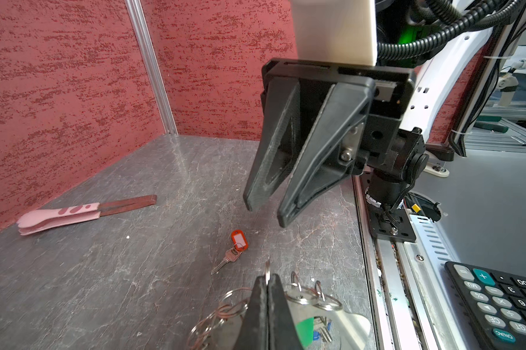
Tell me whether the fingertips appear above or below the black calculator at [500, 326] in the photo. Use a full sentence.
In the photo, the fingertips are above the black calculator at [500, 326].
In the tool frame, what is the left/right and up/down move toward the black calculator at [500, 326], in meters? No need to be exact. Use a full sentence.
The alignment correction needed for the black calculator at [500, 326] in the end effector's frame is 0.26 m right and 0.15 m down.
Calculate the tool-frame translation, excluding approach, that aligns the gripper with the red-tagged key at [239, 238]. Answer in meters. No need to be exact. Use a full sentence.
Aligning the claw with the red-tagged key at [239, 238] in the gripper frame takes 0.05 m left and 0.17 m down.
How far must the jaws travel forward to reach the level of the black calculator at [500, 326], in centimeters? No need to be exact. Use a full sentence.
Along the gripper's pointing direction, the black calculator at [500, 326] lies ahead of the fingertips by 6 cm.
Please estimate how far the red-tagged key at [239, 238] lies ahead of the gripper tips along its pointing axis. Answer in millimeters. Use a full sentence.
The along-axis distance from the fingertips to the red-tagged key at [239, 238] works out to 212 mm.
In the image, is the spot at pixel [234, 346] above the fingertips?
No.
